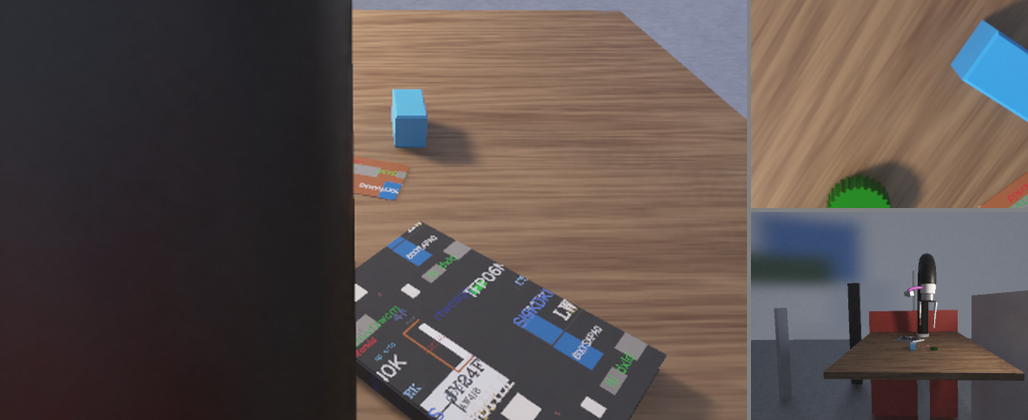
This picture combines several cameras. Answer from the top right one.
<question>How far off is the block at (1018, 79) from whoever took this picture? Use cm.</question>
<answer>26.6</answer>
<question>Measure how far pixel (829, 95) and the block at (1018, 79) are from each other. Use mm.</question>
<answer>99</answer>
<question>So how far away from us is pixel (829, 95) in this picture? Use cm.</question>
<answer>29.5</answer>
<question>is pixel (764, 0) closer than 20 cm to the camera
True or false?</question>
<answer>false</answer>
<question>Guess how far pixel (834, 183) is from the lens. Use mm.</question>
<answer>311</answer>
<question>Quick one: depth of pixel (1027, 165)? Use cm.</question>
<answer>31.7</answer>
